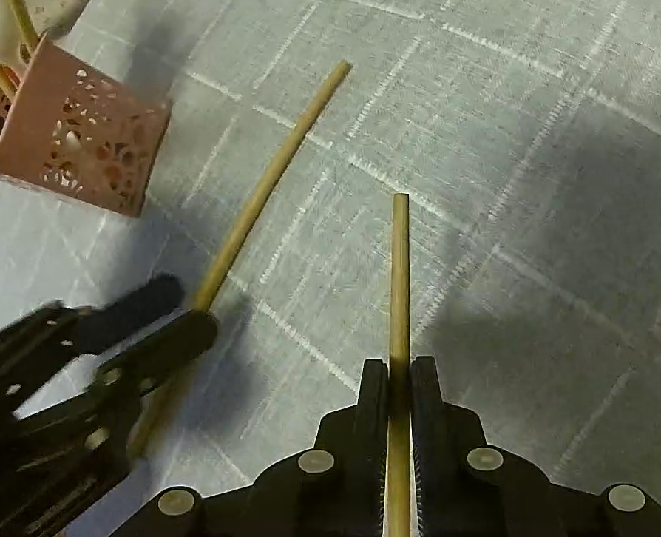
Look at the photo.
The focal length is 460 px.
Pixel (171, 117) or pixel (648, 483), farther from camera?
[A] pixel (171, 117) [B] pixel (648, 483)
A

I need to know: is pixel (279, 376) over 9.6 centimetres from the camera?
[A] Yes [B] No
A

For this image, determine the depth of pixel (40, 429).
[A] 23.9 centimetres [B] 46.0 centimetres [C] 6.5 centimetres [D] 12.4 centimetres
D

